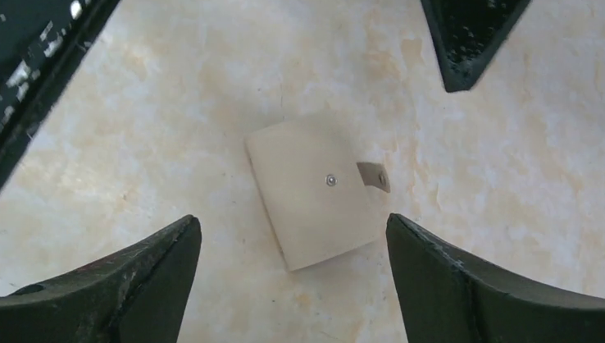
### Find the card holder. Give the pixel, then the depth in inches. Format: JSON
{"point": [316, 191], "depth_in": 11}

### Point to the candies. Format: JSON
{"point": null}

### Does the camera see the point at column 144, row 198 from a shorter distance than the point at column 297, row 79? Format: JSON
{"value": true}

